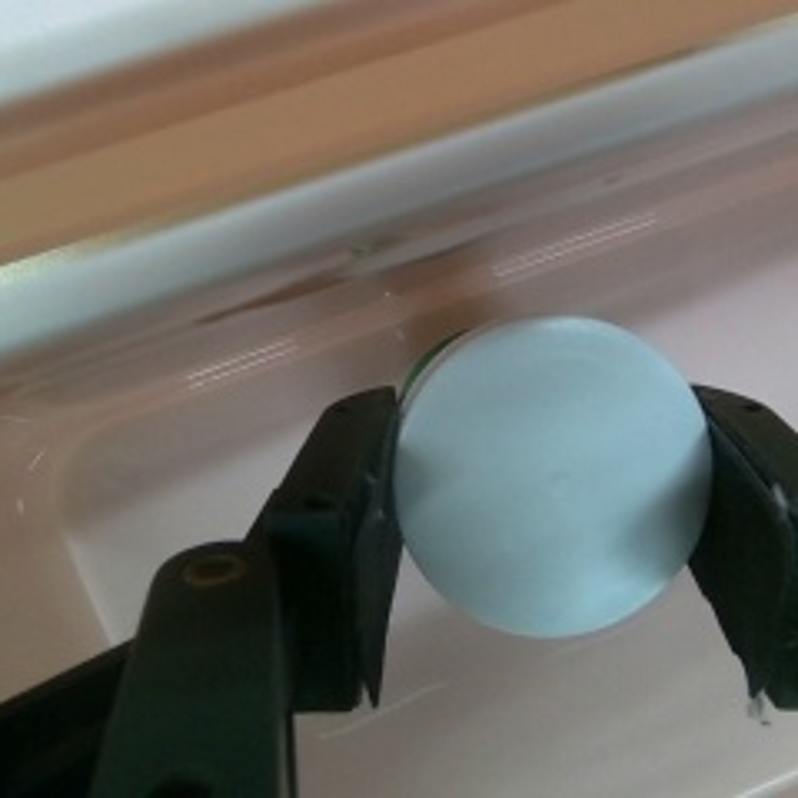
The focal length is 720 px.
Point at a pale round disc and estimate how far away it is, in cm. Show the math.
Position in the image: (550, 477)
Edge pixels: (553, 317), (553, 636)
Span in the image = 636 - 317 = 319 px
True span: about 4.0 cm
Depth = focal length * true span / span in the image = 720 * 4.0 / 319 = 9.0 cm
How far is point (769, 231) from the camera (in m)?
0.17
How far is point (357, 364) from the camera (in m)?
0.16
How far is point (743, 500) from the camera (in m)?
0.08
